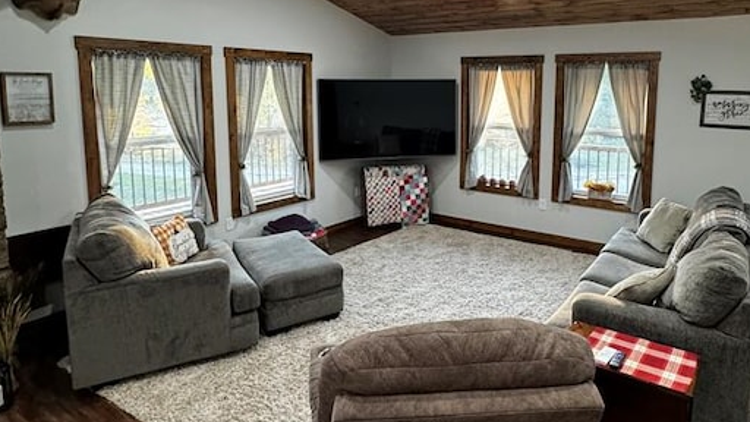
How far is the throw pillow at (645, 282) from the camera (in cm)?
281.6
